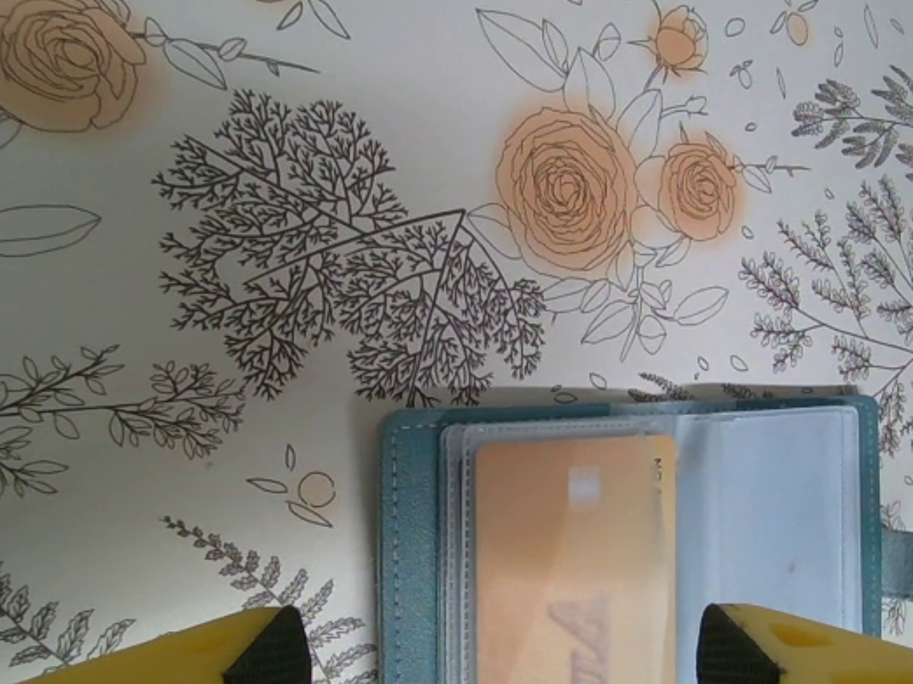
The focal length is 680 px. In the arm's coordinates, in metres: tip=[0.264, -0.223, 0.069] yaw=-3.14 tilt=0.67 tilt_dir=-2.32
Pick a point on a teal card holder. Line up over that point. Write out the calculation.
Teal card holder: at (410, 632)
Where the gripper would land: (384, 564)
Gap right in the image ≈ 0.005 m
Gap up in the image ≈ -0.015 m
Image right, in the arm's axes = (cos(yaw), sin(yaw)) = (cos(-3.14), sin(-3.14)) = (-1.000, -0.002)
Image up, in the arm's axes = (-sin(yaw), cos(yaw)) = (0.002, -1.000)
Move = gap right × image right + gap up × image up = 0.005 × (-1.000, -0.002) + (-0.015) × (0.002, -1.000) = (-0.005, 0.015) m
Target = tip + move = (0.264, -0.223) + (-0.005, 0.015) = (0.259, -0.208) m
Length of the move = √((-0.005)² + 0.015²) = 0.016 m
Lined up before moving (within 0.02 m)? 0.016 < 0.02, so yes
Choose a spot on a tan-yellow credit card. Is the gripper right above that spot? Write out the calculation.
Tan-yellow credit card: at (569, 578)
Where the gripper would land: (384, 564)
Gap right in the image ≈ 0.040 m
Gap up in the image ≈ -0.007 m
Image right, in the arm's axes = (cos(yaw), sin(yaw)) = (cos(-3.14), sin(-3.14)) = (-1.000, -0.002)
Image up, in the arm's axes = (-sin(yaw), cos(yaw)) = (0.002, -1.000)
Move = gap right × image right + gap up × image up = 0.040 × (-1.000, -0.002) + (-0.007) × (0.002, -1.000) = (-0.040, 0.007) m
Target = tip + move = (0.264, -0.223) + (-0.040, 0.007) = (0.224, -0.216) m
Length of the move = √((-0.040)² + 0.007²) = 0.041 m
Lined up (within 0.02 m)? 0.041 ≥ 0.02, so no
